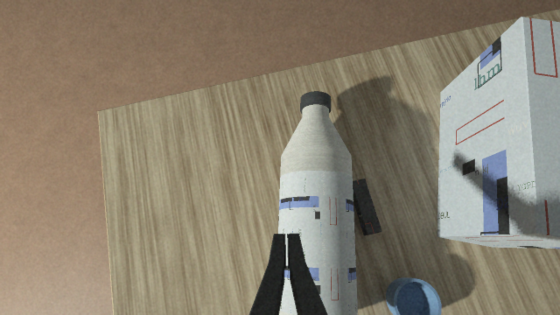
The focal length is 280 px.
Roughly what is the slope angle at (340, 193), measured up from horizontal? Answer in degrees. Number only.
32
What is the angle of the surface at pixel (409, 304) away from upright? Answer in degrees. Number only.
90
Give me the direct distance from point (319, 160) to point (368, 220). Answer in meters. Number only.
0.084
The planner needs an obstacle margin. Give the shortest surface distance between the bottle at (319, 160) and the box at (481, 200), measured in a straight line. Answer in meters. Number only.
0.088
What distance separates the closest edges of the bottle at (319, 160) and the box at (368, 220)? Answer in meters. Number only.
0.009
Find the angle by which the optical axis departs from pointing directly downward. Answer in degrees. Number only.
17
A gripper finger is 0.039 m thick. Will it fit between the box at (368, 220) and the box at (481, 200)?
yep
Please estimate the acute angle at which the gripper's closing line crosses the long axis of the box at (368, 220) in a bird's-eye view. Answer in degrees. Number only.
78
